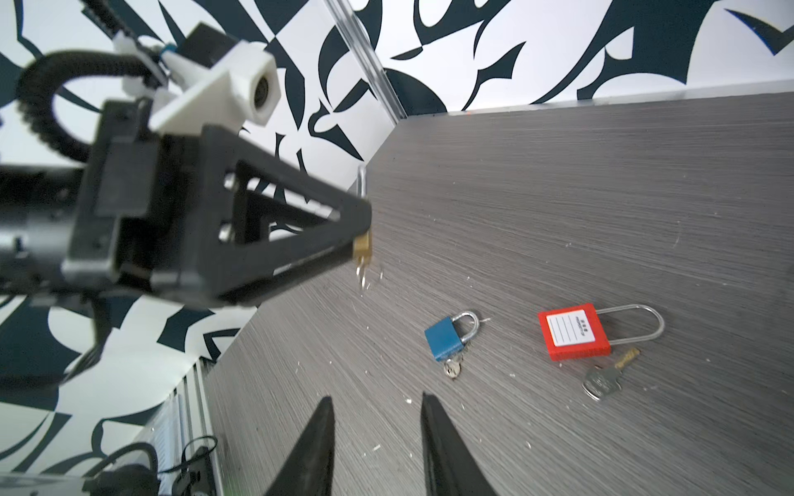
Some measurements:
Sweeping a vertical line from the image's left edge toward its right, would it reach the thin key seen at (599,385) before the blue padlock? no
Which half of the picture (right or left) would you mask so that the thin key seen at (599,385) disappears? right
